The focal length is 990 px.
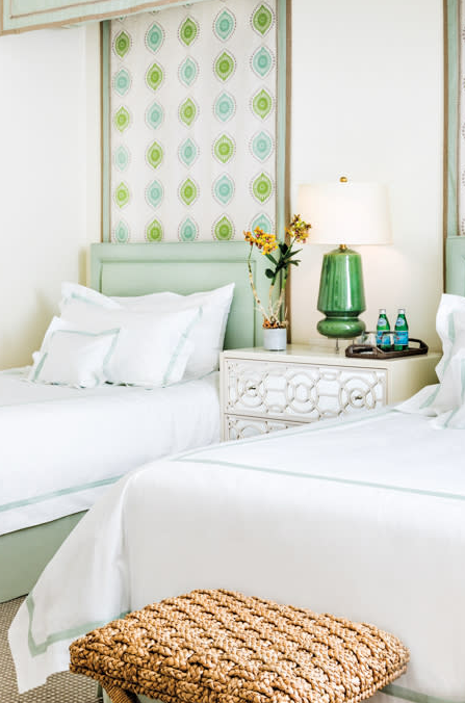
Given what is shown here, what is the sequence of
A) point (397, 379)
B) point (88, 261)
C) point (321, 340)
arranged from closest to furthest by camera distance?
point (397, 379) → point (321, 340) → point (88, 261)

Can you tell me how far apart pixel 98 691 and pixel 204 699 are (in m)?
1.11

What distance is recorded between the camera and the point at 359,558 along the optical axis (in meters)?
2.00

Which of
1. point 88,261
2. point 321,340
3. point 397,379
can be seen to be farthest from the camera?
point 88,261

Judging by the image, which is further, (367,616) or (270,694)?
(367,616)

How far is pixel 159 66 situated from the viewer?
16.1 ft

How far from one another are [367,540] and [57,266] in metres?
3.52

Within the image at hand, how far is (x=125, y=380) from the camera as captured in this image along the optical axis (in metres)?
4.09

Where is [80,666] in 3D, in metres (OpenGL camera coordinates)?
(-0.29, -0.60, -1.89)

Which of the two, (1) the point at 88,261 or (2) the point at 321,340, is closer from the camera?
(2) the point at 321,340

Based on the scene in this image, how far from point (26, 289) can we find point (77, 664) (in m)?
3.36

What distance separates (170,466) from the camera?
2.41 m

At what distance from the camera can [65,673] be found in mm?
2853

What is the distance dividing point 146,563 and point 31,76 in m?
3.35

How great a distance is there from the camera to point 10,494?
3.34m

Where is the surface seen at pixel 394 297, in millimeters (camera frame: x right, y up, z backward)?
(680, 225, -4116)

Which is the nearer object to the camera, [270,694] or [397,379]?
[270,694]

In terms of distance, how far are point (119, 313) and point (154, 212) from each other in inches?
32.5

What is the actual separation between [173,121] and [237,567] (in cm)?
313

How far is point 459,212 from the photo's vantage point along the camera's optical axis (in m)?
3.89

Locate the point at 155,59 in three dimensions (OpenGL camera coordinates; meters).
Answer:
(-0.39, 1.46, -4.92)

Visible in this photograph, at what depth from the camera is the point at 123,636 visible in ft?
6.17

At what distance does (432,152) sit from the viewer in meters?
3.95
